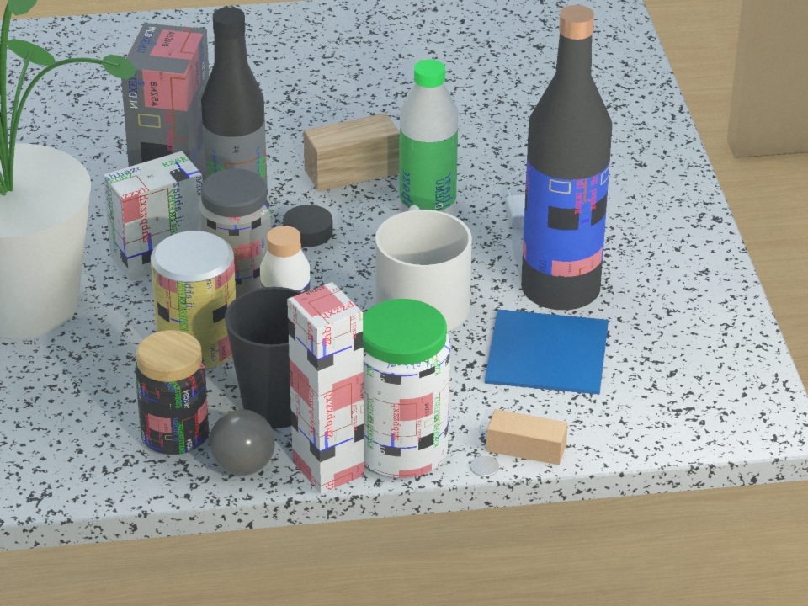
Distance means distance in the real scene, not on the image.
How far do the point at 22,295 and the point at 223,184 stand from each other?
209mm

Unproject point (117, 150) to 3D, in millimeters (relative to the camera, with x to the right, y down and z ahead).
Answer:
(-295, -157, 2397)

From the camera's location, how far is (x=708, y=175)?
7.767 ft

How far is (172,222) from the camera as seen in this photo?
2.211 meters

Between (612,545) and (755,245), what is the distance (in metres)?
0.684

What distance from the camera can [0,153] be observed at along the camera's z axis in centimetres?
208.3

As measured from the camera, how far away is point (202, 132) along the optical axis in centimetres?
230.0

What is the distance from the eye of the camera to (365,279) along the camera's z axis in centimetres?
222.8

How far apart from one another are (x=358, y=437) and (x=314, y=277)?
0.958ft

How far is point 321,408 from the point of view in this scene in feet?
6.339

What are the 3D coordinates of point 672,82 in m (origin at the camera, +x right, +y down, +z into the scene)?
(0.289, -0.237, 2.503)

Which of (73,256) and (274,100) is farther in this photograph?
(274,100)

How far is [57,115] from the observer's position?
2.447m

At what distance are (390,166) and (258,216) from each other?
0.861 ft

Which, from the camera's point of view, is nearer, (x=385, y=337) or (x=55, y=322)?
(x=385, y=337)

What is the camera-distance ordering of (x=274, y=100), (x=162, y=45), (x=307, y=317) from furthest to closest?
(x=274, y=100) > (x=162, y=45) > (x=307, y=317)

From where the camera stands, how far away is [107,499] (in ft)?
6.510
